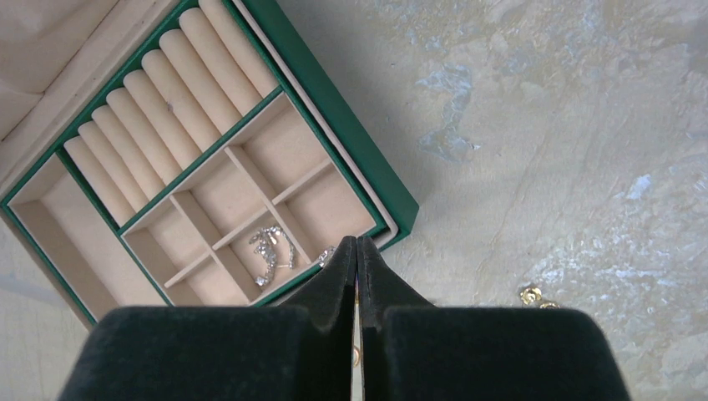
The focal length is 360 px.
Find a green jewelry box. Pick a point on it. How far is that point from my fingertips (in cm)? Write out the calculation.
Where the fingertips would meet: pixel (356, 243), depth ~ 15.0 cm
Green jewelry box: pixel (139, 241), depth ~ 23.0 cm
Forward = object depth - fingertip depth = 23.0 - 15.0 = 8.0 cm
Right of the fingertips ~ -14.0 cm
Down from the fingertips ~ 0.7 cm
Total distance = sqrt(forward**2 + right**2 + down**2) = sqrt(8.0**2 + (-14.0)**2 + 0.7**2) = 16.1 cm
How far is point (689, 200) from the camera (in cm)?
20.1
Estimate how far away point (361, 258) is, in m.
0.115
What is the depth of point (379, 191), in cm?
18.1
